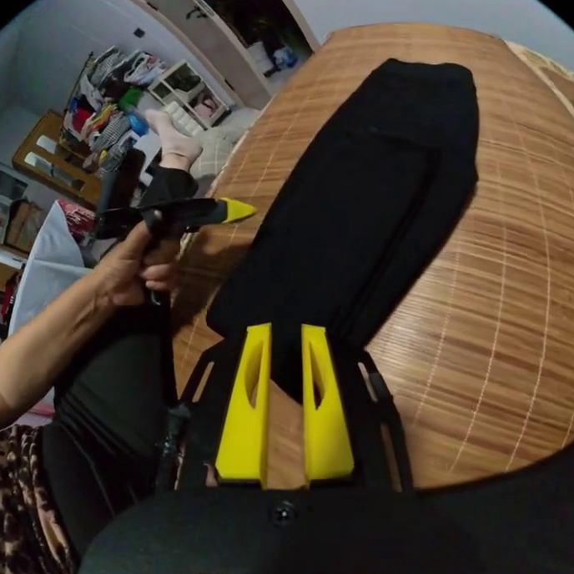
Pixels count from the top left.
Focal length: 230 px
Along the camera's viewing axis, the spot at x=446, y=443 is 18 centimeters out.
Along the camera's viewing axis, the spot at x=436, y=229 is 26 centimeters out.
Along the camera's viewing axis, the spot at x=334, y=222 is 29 centimeters out.
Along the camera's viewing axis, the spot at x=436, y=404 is 20 centimeters out.
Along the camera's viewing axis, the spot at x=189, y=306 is 43 centimeters out.
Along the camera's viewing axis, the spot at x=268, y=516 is 3 centimeters out.
